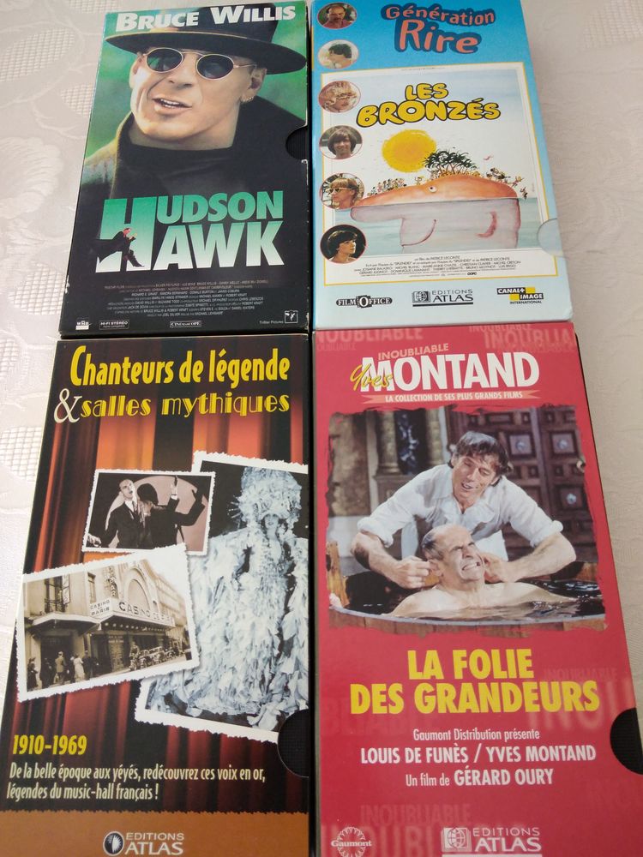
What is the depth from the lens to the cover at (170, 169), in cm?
31.3
